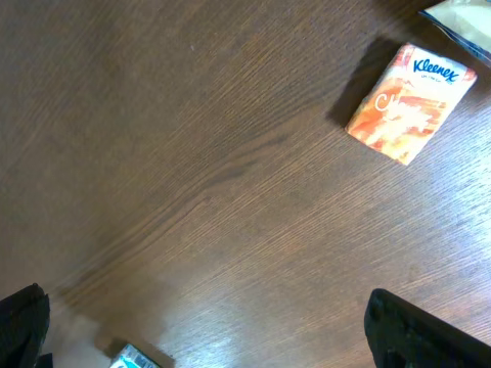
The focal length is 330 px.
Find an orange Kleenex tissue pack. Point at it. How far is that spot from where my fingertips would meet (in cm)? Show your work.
Where the fingertips would meet: pixel (204, 304), depth ≈ 9.5 cm
Orange Kleenex tissue pack: pixel (423, 86), depth ≈ 23.3 cm
Ahead = object depth - fingertip depth = 23.3 - 9.5 = 13.8 cm
Right of the fingertips ≈ 15.5 cm
Down from the fingertips ≈ -10.3 cm
Total distance = sqrt(ahead^2 + right^2 + down^2) = sqrt(13.8^2 + 15.5^2 + (-10.3)^2) = 23.2 cm
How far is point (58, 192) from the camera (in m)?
0.39
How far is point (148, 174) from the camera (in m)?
0.35
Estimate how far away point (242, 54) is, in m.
0.28
